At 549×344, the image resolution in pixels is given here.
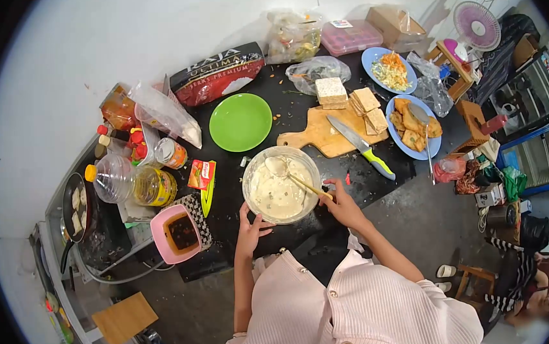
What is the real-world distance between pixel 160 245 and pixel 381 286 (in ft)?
1.71

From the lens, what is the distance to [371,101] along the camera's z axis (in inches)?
19.62

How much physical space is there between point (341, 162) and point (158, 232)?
549mm

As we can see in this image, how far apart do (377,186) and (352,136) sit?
16.1 cm

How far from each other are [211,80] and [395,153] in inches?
23.20

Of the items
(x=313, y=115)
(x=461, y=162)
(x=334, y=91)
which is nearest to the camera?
(x=334, y=91)

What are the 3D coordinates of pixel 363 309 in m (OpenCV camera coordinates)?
(0.092, 0.145, 0.157)

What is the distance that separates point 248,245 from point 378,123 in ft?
1.52

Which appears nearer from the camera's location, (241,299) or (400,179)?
(241,299)

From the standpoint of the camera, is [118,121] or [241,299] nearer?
[241,299]

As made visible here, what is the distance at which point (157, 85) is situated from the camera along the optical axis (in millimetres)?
457

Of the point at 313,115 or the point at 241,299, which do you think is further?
the point at 313,115

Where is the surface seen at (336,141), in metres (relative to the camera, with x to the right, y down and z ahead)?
(0.167, -0.085, 0.517)

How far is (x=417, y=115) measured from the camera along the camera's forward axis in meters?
0.48

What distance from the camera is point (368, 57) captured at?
1.873 feet

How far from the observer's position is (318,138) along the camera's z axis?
1.720 feet

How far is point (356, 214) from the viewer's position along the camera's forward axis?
37.0cm

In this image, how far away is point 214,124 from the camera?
525 millimetres

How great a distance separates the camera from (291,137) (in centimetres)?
53.6

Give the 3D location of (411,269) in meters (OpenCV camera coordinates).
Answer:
(0.269, 0.192, 0.286)

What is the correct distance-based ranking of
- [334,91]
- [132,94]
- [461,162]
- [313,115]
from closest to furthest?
[132,94]
[334,91]
[313,115]
[461,162]

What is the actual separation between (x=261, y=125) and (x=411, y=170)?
47.1cm

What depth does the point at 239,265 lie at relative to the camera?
1.259 feet
